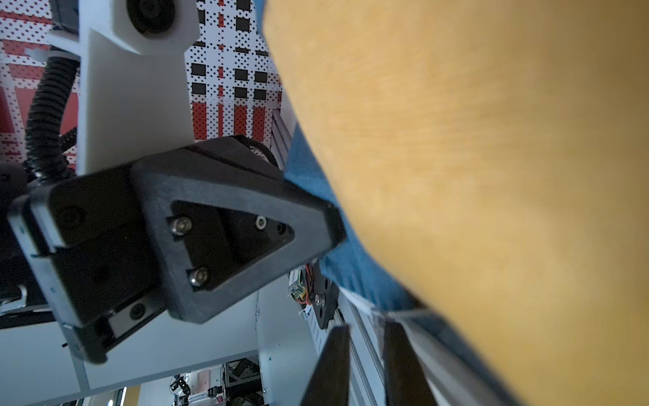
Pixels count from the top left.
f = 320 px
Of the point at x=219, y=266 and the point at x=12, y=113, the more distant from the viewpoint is the point at x=12, y=113.
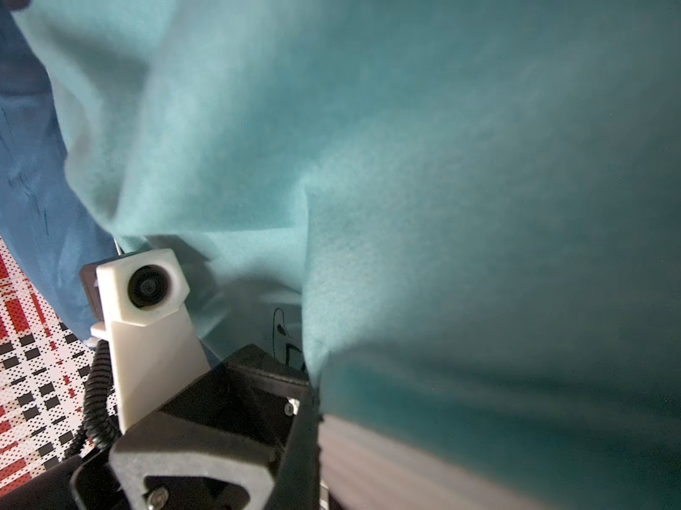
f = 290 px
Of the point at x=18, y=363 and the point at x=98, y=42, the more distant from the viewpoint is the point at x=18, y=363.
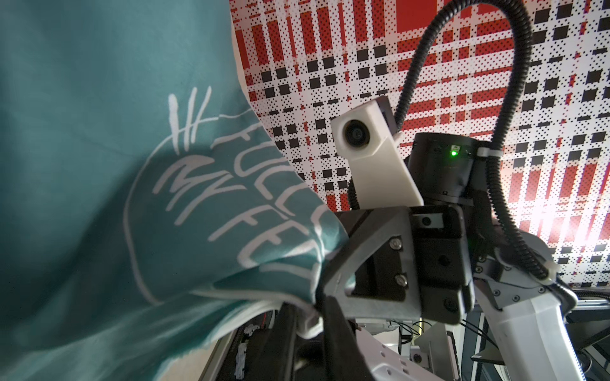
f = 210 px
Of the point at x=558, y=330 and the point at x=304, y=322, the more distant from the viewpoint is the point at x=558, y=330.
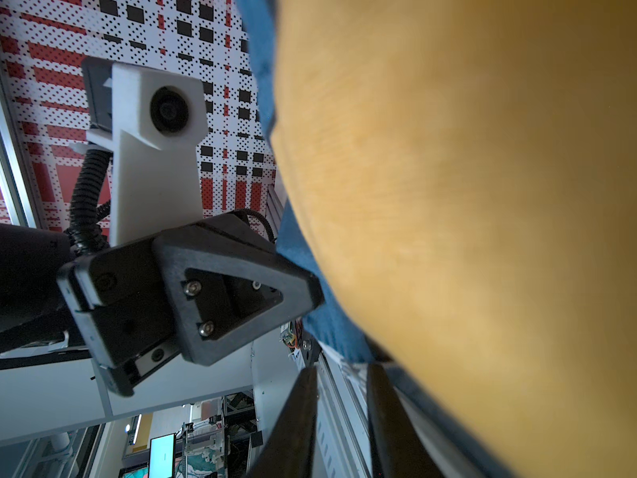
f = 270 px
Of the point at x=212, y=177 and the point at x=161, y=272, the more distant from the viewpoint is the point at x=212, y=177.
